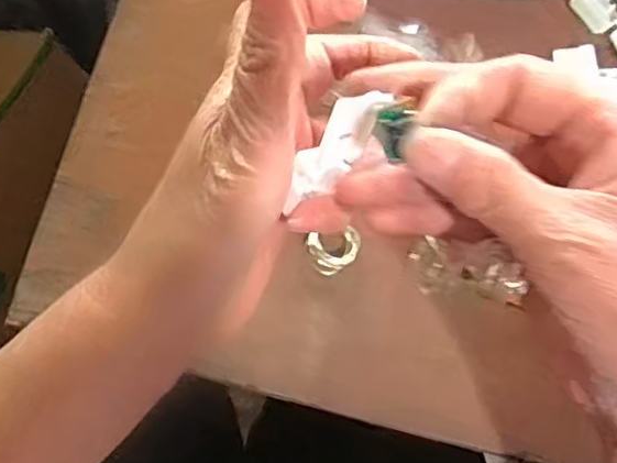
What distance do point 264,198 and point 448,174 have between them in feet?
0.173

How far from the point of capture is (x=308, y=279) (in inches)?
12.51

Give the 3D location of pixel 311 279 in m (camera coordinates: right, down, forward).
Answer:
(0.001, 0.022, 0.318)

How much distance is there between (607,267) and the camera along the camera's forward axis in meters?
0.189

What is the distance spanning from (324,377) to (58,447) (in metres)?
0.125

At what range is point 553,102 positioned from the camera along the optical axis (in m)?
0.206

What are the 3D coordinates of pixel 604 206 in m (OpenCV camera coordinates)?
(0.079, -0.007, 0.198)

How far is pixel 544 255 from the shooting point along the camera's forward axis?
0.194 metres

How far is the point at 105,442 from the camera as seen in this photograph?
24.2 cm

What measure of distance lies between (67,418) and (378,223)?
0.392 feet

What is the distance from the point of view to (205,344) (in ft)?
0.759

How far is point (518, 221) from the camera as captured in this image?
0.648 feet

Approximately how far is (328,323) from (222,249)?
0.129 metres

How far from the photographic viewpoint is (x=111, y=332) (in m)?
0.207

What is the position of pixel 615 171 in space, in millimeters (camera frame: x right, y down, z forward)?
(83, -17, 200)

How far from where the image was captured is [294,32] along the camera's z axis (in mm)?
189
